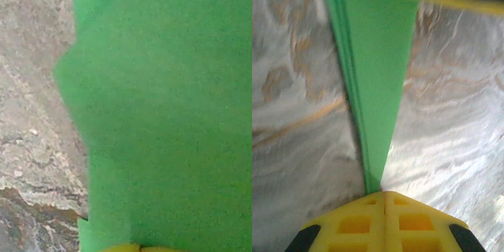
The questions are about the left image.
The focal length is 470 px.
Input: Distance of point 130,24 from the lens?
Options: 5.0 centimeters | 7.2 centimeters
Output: 7.2 centimeters
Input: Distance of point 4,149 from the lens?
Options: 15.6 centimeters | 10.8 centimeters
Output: 10.8 centimeters
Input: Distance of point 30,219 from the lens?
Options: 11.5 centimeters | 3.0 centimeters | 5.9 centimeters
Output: 11.5 centimeters
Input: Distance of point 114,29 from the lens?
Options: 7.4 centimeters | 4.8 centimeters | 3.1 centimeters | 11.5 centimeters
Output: 7.4 centimeters
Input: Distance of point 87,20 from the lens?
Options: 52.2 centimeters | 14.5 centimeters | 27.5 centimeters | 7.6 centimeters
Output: 7.6 centimeters
